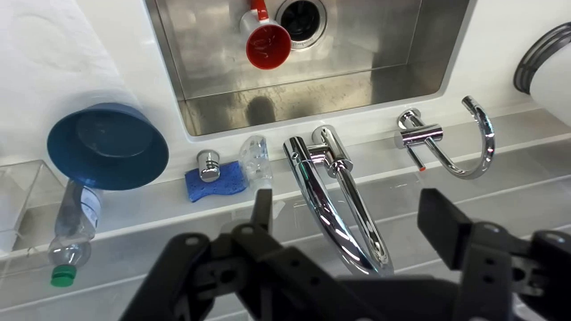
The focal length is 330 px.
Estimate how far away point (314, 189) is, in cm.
58.6
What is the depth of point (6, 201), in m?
0.565
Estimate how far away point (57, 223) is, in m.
0.568
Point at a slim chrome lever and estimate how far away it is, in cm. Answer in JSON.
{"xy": [369, 262], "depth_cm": 50.8}
